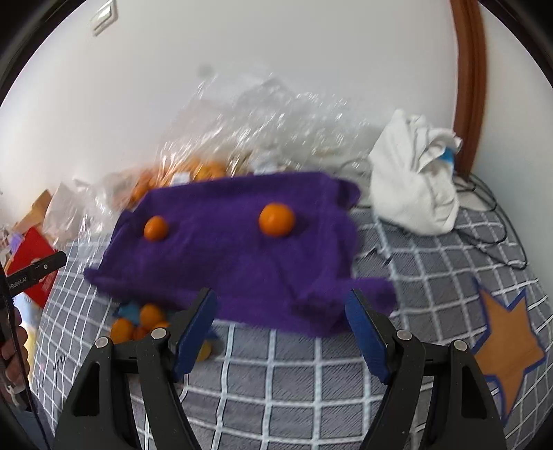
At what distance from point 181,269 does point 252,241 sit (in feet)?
0.334

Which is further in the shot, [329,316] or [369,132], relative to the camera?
[369,132]

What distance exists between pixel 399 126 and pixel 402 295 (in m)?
0.232

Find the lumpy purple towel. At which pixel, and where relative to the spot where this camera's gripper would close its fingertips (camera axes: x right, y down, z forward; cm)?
[241,249], offset (-4.9, -1.9, 13.3)

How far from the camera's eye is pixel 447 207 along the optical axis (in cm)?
21.4

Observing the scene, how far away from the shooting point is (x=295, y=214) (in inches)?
11.44

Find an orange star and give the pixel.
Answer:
[508, 346]

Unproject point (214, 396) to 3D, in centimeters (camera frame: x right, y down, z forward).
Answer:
(-6.1, 14.9, 14.9)

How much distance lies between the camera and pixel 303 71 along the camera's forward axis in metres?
0.319

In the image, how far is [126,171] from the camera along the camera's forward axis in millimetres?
402

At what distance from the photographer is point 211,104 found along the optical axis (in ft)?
1.132

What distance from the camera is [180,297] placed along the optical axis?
189mm

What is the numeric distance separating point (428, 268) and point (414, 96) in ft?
1.233

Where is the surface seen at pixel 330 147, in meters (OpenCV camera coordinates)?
(0.090, -0.160, 0.356)

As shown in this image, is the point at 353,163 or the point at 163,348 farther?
the point at 353,163

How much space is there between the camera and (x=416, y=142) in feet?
0.730

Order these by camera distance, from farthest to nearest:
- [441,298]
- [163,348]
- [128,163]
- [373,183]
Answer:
1. [128,163]
2. [373,183]
3. [441,298]
4. [163,348]

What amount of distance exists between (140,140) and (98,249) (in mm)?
288

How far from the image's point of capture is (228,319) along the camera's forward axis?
20.1 cm

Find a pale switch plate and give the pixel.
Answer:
(103, 17)
